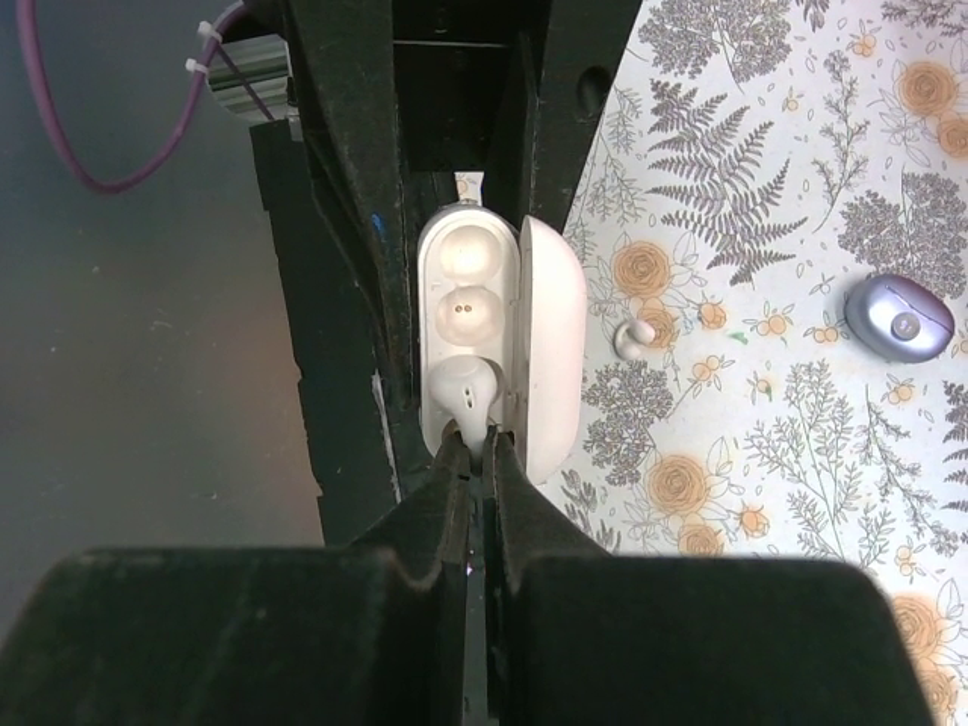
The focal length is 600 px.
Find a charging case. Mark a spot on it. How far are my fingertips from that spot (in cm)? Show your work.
Where the fingertips would meet: at (479, 446), depth ≈ 14.9 cm
Charging case: at (502, 291), depth ≈ 14.2 cm
Ahead = object depth - fingertip depth = 14.2 - 14.9 = -0.7 cm
Right of the fingertips ≈ 0.6 cm
Down from the fingertips ≈ -3.8 cm
Distance = √(ahead² + right² + down²) = √((-0.7)² + 0.6² + (-3.8)²) = 3.9 cm
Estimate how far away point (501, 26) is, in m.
0.14
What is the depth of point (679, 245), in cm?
40.7
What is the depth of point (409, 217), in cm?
13.8
